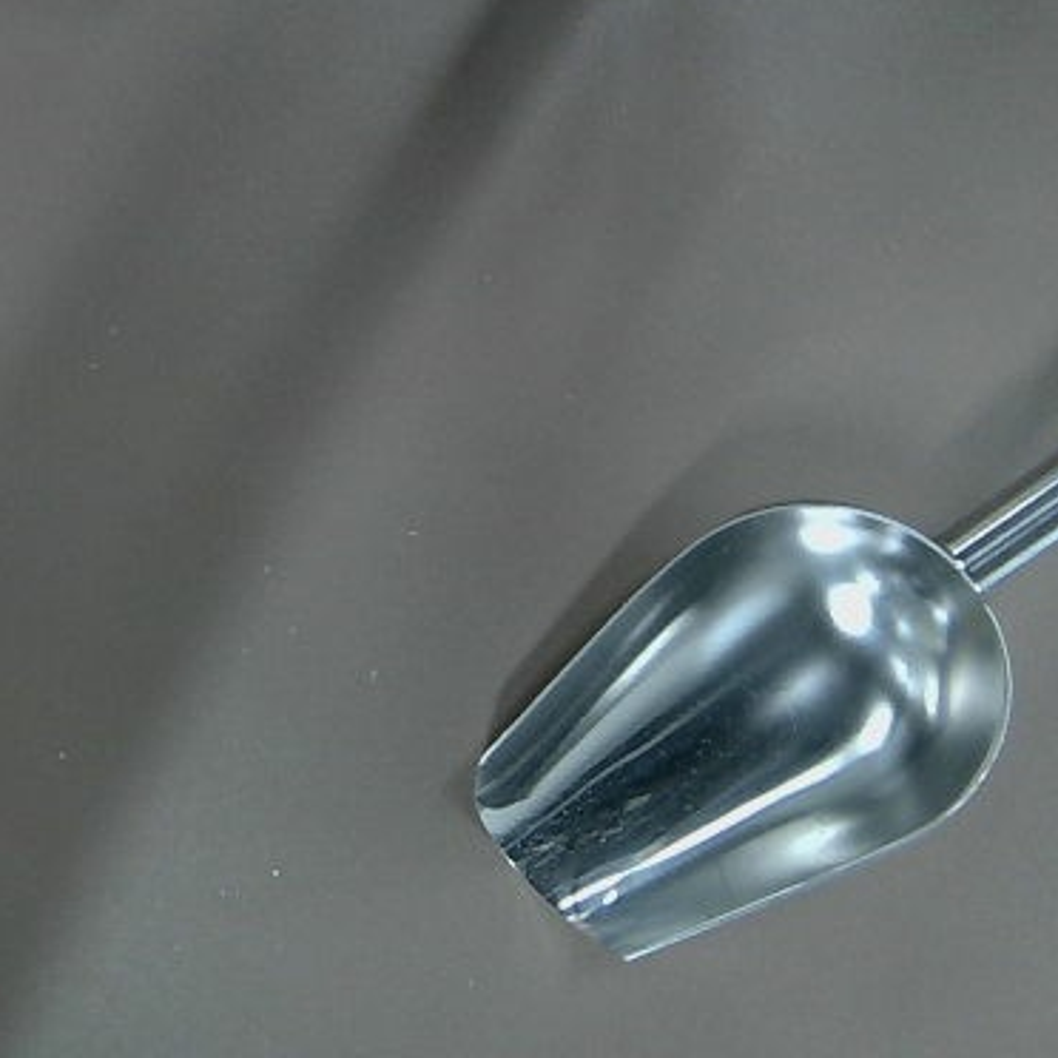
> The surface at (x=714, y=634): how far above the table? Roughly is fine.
~0.02 meters
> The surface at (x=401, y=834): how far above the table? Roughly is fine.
~0.00 meters
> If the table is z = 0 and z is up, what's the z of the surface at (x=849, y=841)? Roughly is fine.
~0.02 meters
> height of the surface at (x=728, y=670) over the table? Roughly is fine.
~0.02 meters
